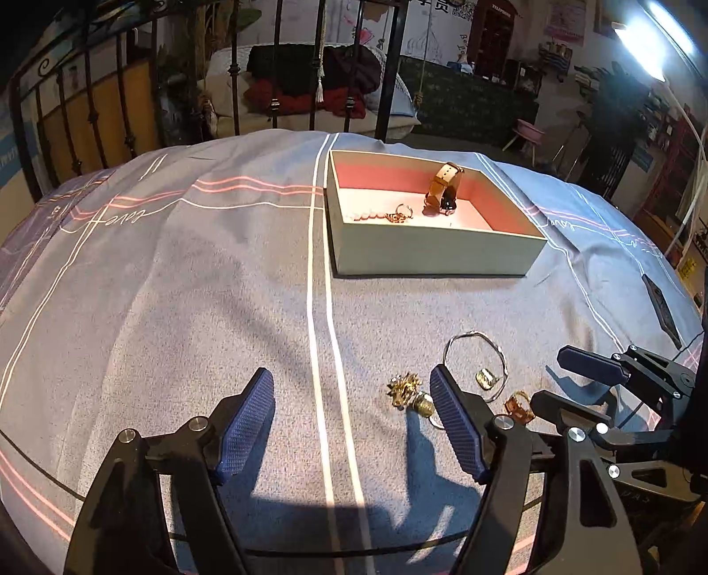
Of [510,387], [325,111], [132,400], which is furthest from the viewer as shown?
[325,111]

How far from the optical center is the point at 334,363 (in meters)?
0.152

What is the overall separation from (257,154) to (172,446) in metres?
0.384

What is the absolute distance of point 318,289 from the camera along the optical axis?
193 mm

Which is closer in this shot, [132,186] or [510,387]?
[510,387]

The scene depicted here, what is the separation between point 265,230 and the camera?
0.755 ft

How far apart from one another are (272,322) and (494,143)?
3.141 meters

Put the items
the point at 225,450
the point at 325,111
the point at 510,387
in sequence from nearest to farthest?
the point at 225,450 → the point at 510,387 → the point at 325,111

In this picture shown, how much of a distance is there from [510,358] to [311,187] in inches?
10.43

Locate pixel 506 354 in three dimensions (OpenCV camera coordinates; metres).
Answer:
(0.110, 0.041, 0.172)

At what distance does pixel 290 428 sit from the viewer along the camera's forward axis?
123 millimetres

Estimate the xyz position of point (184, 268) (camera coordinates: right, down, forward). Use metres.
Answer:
(-0.134, -0.024, 0.185)

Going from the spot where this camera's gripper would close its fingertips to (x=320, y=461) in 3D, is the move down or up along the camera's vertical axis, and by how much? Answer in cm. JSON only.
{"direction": "down", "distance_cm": 4.3}

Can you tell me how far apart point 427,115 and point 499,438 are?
2588mm

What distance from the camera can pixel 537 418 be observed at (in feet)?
0.448

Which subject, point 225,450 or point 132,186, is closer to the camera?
point 225,450

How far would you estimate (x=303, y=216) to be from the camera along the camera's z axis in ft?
0.831

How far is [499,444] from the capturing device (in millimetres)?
63

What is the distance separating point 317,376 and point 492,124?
3053 millimetres

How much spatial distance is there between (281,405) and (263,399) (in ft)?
0.112

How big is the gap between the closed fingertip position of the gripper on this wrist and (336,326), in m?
0.045

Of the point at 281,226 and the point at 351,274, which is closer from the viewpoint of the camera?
the point at 351,274

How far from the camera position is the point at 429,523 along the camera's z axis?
0.300ft

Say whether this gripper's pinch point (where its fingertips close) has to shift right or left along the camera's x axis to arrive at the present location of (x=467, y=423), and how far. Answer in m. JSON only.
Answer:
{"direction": "right", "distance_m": 0.036}

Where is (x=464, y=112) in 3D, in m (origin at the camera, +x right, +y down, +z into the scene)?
(1.052, -1.762, 1.982)

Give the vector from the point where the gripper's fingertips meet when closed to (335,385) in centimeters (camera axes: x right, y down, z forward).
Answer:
(-1.0, 1.3, 1.2)

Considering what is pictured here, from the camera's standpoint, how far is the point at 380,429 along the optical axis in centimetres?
13.0
